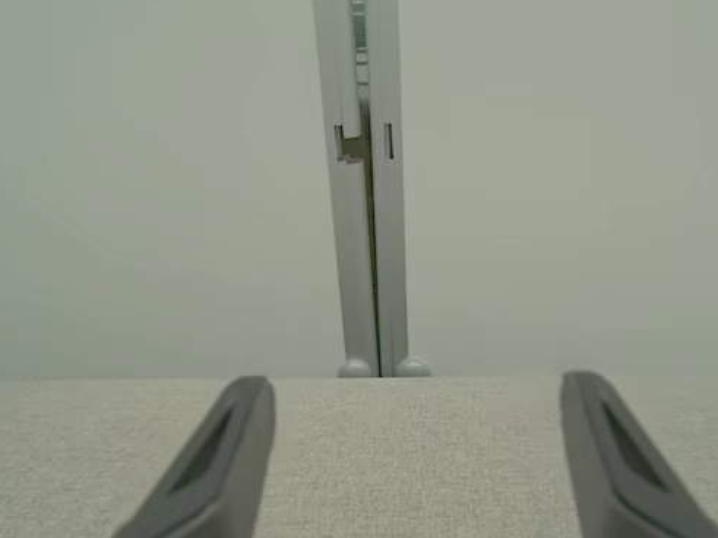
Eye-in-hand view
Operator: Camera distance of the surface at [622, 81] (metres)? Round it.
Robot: 0.68m
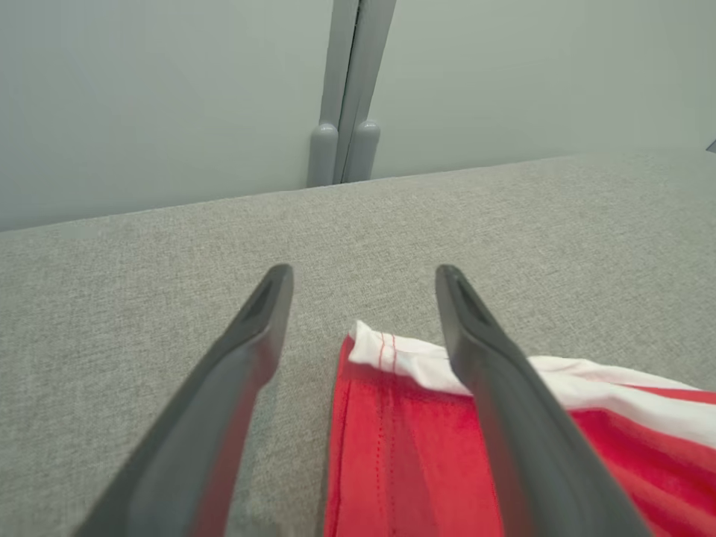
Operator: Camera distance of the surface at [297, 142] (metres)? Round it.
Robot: 0.49m
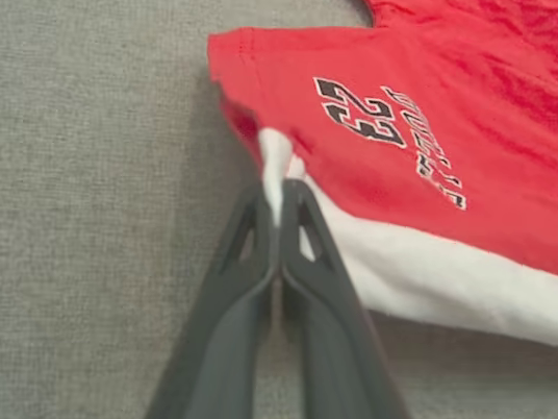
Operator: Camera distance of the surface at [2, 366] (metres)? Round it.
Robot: 0.14m
